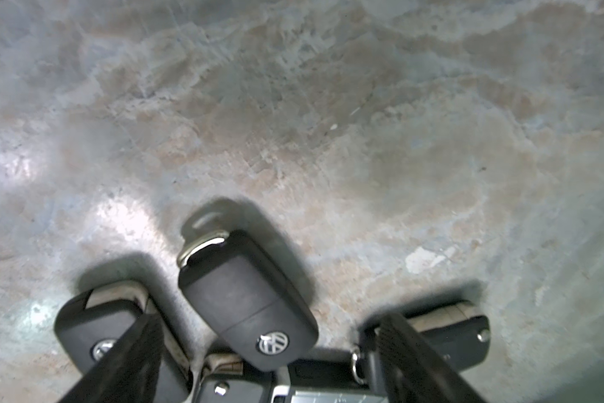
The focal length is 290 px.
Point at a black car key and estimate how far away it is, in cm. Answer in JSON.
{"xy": [237, 289], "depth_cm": 10.7}
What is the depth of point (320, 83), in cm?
9.8
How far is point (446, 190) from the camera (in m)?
0.12
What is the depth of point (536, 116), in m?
0.12
